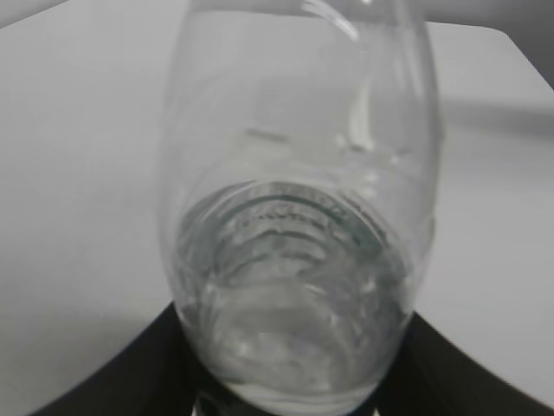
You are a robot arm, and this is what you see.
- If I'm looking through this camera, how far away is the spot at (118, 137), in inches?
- 10.5 inches
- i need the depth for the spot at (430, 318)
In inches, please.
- 7.4 inches
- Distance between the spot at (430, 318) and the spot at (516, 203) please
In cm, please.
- 12.4 centimetres
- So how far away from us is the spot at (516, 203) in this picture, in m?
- 0.267 metres
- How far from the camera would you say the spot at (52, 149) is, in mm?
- 246 millimetres
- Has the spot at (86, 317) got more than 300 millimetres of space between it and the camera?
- no
